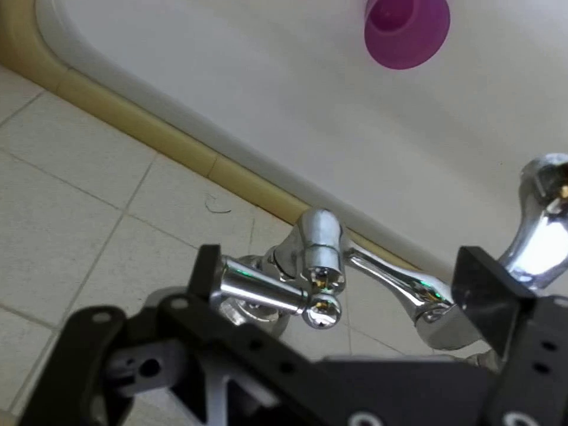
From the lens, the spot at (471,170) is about 0.595 m away.
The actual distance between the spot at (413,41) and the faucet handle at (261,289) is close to 0.307 m.
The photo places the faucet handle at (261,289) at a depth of 0.229 m.
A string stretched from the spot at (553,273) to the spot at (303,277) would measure 0.121 m.
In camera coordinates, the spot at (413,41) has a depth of 0.419 m.
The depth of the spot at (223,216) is 0.395 m.
